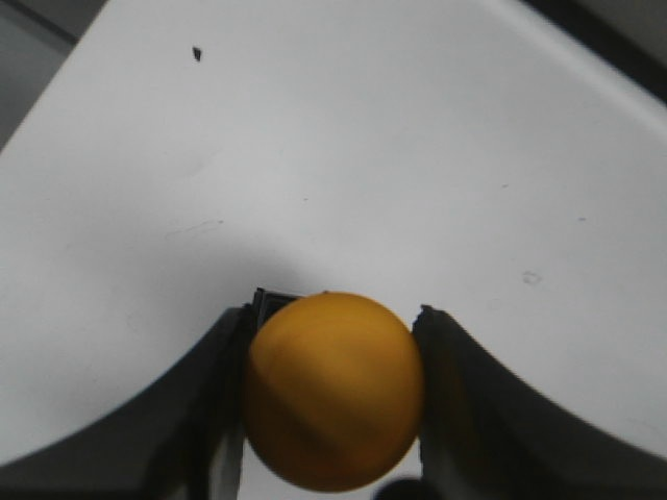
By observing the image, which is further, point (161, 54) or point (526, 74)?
point (526, 74)

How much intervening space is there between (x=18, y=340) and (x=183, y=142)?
104 millimetres

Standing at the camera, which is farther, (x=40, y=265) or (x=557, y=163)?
(x=557, y=163)

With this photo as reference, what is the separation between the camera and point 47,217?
21.3 cm

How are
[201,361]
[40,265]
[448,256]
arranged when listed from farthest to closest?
[448,256] → [40,265] → [201,361]

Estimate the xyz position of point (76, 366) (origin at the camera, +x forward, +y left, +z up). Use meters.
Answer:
(0.210, 0.105, -0.057)

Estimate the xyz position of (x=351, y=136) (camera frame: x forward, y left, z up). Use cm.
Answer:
(24.1, -0.8, 4.2)

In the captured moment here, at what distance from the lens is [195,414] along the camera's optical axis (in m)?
0.08

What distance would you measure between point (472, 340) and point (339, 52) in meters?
0.17

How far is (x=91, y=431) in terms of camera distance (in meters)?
0.07

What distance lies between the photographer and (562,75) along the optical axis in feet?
0.87

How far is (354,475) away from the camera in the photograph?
4.06 inches

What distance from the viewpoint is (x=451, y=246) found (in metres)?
0.24

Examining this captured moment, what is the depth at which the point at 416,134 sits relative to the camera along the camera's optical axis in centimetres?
24.7

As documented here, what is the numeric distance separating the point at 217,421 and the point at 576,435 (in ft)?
0.19

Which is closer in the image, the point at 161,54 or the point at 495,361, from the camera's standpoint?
the point at 495,361

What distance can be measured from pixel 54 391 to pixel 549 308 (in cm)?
22.4

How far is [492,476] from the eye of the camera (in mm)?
79

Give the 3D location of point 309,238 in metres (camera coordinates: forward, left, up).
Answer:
(0.233, 0.012, -0.005)

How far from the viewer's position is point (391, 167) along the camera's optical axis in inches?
9.57

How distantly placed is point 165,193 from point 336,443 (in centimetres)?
15.2

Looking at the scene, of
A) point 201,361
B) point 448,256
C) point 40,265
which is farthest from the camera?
point 448,256

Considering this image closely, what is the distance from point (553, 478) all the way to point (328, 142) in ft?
0.63
